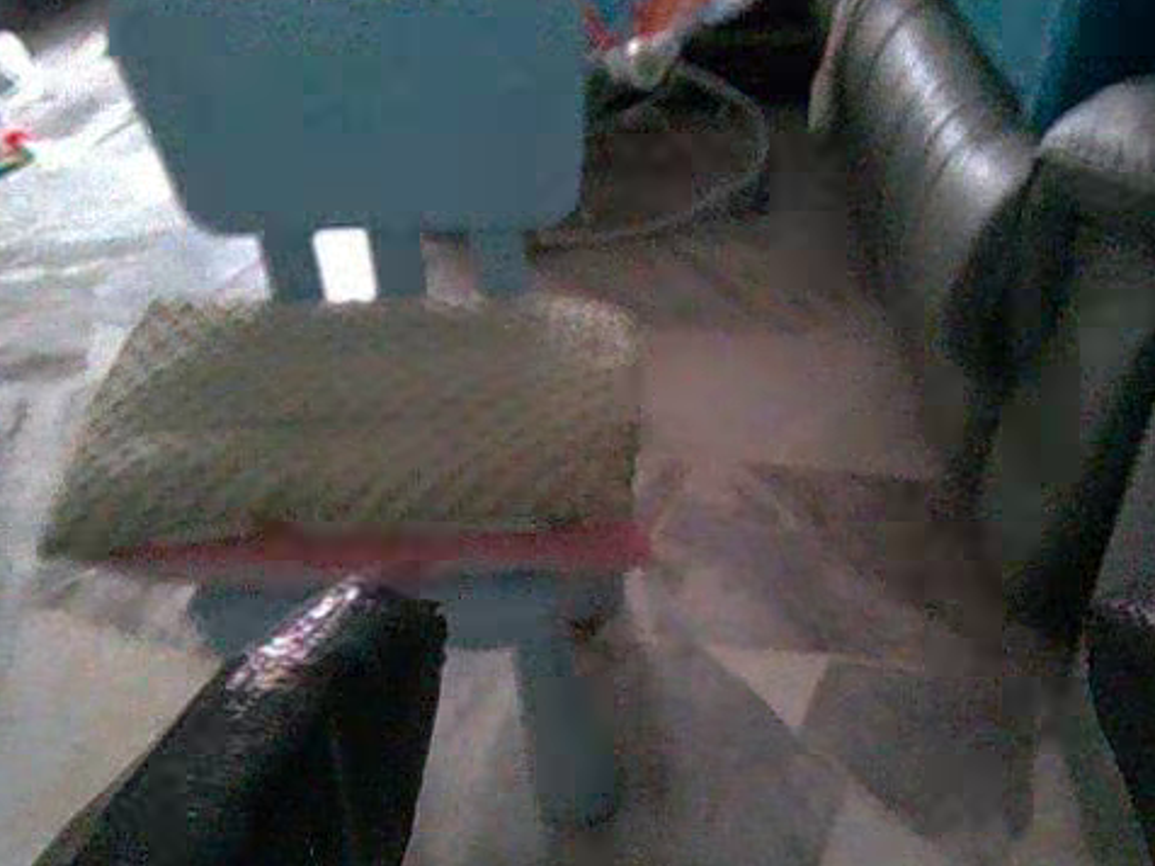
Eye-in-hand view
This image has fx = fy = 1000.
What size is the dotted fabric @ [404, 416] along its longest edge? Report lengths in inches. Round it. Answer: Around 16 in, longest side.
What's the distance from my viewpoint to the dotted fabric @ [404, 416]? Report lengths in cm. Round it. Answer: Depth: 72 cm.
